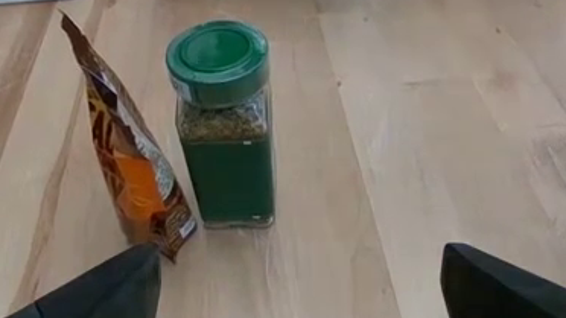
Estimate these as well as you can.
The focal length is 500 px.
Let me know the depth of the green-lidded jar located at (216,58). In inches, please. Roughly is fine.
~8 in
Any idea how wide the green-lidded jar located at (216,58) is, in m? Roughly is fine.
~0.04 m
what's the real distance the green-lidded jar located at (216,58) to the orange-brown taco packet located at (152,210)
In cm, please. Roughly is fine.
~8 cm
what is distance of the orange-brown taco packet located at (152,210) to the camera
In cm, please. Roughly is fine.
~24 cm
